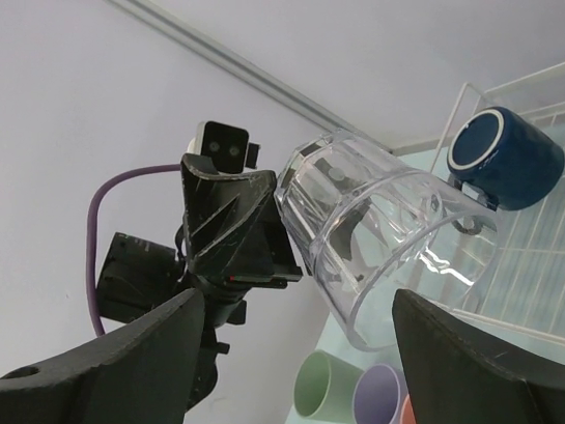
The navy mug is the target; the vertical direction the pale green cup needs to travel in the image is up.
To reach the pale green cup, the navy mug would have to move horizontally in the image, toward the left.
